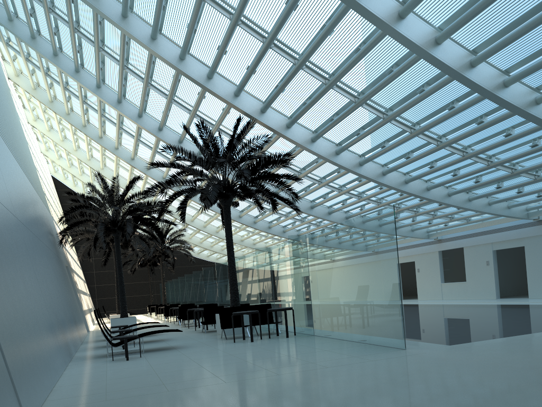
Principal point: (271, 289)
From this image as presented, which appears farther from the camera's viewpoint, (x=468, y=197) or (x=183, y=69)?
(x=468, y=197)

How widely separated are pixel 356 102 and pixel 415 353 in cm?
779

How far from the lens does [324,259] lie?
11160 mm

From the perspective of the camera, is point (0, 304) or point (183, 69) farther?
point (183, 69)

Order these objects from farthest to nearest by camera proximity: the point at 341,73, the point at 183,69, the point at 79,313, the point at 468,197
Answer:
1. the point at 79,313
2. the point at 468,197
3. the point at 183,69
4. the point at 341,73

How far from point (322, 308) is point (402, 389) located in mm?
6150

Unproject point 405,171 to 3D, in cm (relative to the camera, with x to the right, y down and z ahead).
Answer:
(485, -422, 1661)

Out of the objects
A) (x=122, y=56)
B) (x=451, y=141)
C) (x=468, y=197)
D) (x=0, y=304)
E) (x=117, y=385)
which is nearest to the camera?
(x=0, y=304)

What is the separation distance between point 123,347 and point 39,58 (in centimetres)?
1465

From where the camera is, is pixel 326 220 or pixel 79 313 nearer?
pixel 79 313

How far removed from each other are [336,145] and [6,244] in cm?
1149

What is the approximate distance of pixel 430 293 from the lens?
25673 millimetres

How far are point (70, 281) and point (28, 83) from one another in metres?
10.6

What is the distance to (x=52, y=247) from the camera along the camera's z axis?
53.9 feet

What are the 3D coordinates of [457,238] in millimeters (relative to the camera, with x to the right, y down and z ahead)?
(9416, -2565, 23355)

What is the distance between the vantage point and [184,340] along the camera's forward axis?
45.0ft

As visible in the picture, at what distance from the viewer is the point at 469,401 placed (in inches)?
183

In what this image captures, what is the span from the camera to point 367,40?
10.7 m

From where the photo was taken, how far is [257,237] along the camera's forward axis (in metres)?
33.1

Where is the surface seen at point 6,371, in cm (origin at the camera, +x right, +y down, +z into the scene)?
(-286, 88, 498)

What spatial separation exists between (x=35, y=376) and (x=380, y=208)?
58.4 feet

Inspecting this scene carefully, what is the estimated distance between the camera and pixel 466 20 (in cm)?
880

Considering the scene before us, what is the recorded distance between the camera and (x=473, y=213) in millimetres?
19835
